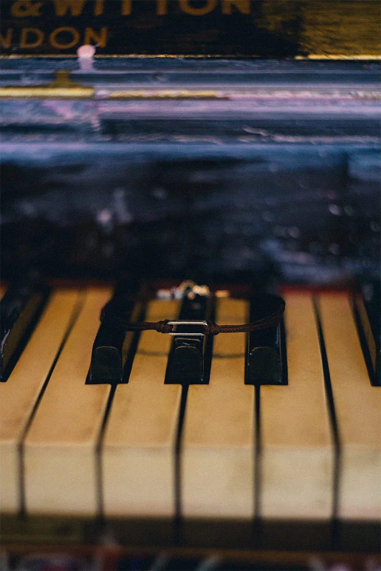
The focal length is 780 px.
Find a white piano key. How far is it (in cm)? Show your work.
Location: (68, 425)
Edges: (53, 512), (91, 289)
Apparent size = √((91 − 53)² + (512 − 289)²) = 226 px
True size ≈ 7.3 cm
Distance = focal length × true size ÷ apparent size = 780 × 7.3 ÷ 226 = 25.2 cm
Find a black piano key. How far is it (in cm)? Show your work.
Location: (116, 339)
Edges: (102, 383), (132, 283)
Apparent size = √((132 − 102)² + (383 − 283)²) = 104 px
True size ≈ 3.7 cm
Distance = focal length × true size ÷ apparent size = 780 × 3.7 ÷ 104 = 27.8 cm
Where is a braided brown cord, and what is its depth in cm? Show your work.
Location: (206, 326)
Edges: (100, 319), (277, 323)
Apparent size = √((277 − 100)² + (323 − 319)²) = 177 px
True size ≈ 6.4 cm
Distance = focal length × true size ÷ apparent size = 780 × 6.4 ÷ 177 = 28.2 cm
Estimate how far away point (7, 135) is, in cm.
27.0
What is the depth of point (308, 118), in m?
0.261
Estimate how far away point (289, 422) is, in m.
0.253
